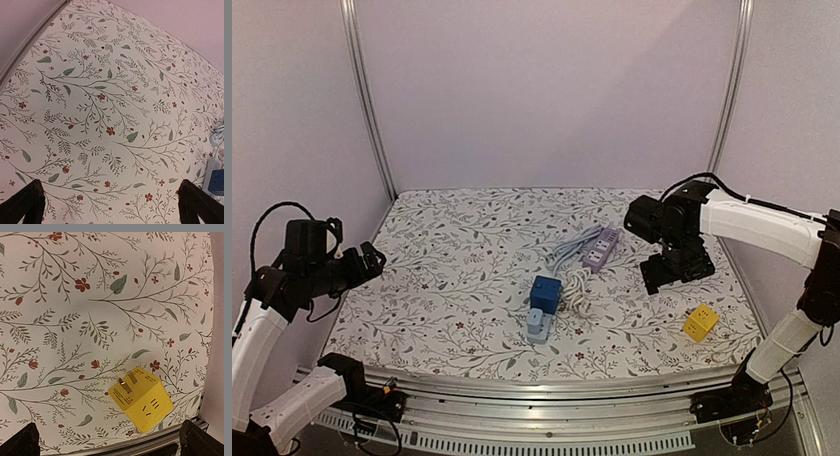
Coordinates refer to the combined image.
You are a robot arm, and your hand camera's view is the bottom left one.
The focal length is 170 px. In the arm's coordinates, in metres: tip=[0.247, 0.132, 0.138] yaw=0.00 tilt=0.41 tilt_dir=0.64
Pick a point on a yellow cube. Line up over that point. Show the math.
Yellow cube: at (140, 400)
Spot straight below the gripper: (75, 371)
Gap right in the picture ≈ 0.065 m
Gap up in the picture ≈ -0.027 m
Picture right, in the arm's axes = (cos(yaw), sin(yaw)) = (cos(0.00), sin(0.00)) = (1.000, 0.000)
Picture up, in the arm's axes = (-sin(yaw), cos(yaw)) = (0.000, 1.000)
Move = gap right * picture right + gap up * picture up = 0.065 * (1.000, 0.000) + (-0.027) * (0.000, 1.000) = (0.065, -0.027) m
New position = tip + move = (0.247, 0.132) + (0.065, -0.027) = (0.312, 0.105) m
Distance to move = sqrt(0.065^2 + (-0.027)^2) = 0.070 m
Lined up already (within 0.02 m)? 0.070 >= 0.02, so no
